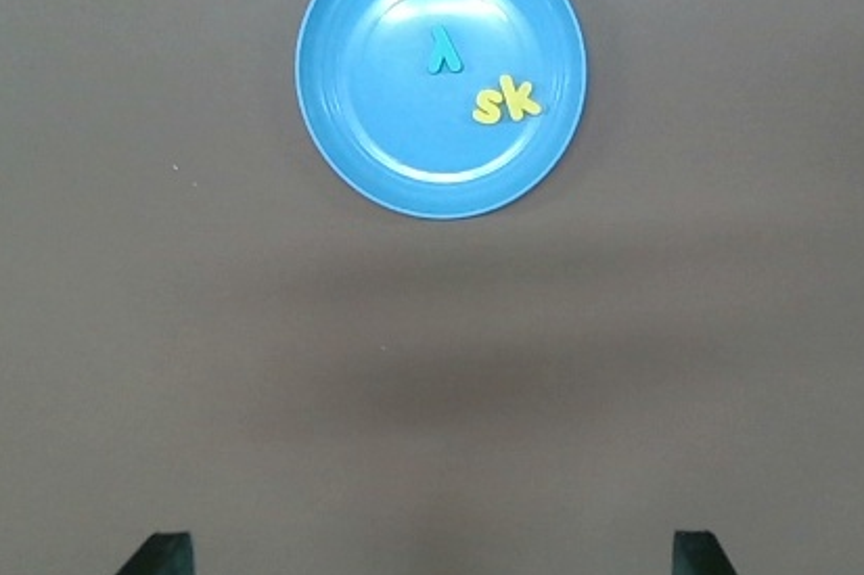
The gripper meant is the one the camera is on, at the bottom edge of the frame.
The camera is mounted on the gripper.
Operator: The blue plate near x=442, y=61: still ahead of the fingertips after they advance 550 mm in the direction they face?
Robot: No
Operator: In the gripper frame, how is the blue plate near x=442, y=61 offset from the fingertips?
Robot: 22 mm to the left, 153 mm up, 413 mm forward
